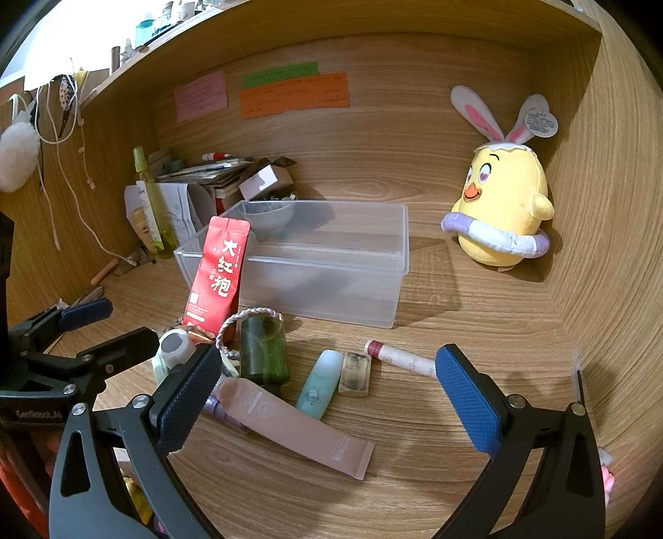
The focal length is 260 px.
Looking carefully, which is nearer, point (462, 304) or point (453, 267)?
point (462, 304)

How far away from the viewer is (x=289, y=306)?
0.271 meters

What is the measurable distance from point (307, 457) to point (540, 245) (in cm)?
31.9

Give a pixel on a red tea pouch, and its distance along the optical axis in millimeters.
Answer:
(218,276), 244 millimeters

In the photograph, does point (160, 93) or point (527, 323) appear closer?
point (527, 323)

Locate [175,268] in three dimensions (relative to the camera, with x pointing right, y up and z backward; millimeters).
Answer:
(-262, 13, -390)

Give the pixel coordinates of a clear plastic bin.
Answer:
[332, 290]

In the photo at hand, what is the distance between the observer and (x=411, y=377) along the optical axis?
203 mm

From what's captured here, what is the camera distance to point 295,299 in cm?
26.1

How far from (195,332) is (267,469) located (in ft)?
0.491

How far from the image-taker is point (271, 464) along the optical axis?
0.148 meters

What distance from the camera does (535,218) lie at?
0.741ft

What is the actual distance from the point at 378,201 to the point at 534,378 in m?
0.374

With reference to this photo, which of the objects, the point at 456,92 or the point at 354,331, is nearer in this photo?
the point at 354,331

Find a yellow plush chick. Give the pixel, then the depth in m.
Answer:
[502, 207], 0.246 m

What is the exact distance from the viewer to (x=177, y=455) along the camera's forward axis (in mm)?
145

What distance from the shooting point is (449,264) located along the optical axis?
1.099 feet

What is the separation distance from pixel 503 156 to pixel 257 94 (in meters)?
0.418

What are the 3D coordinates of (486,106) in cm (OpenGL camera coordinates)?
(23.7, 25.2, -26.3)

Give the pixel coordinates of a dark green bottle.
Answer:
(263, 348)

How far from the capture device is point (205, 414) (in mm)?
181
